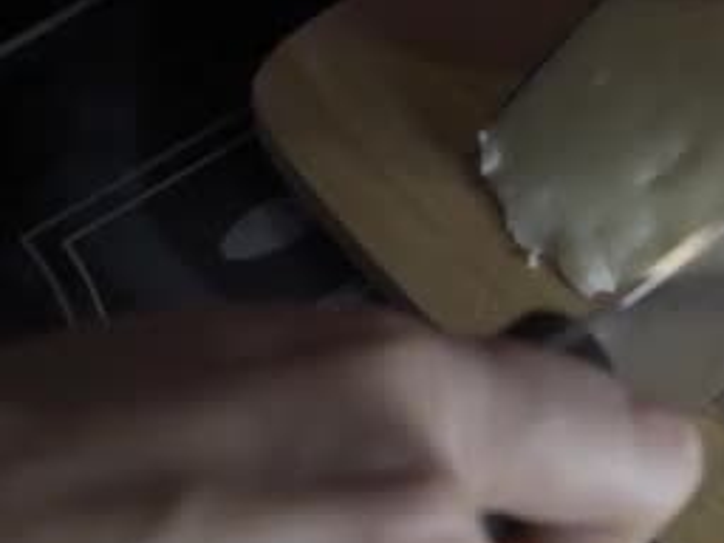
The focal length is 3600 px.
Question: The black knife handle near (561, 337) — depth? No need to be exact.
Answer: about 697 mm

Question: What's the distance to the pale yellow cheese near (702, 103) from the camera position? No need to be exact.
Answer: about 834 mm

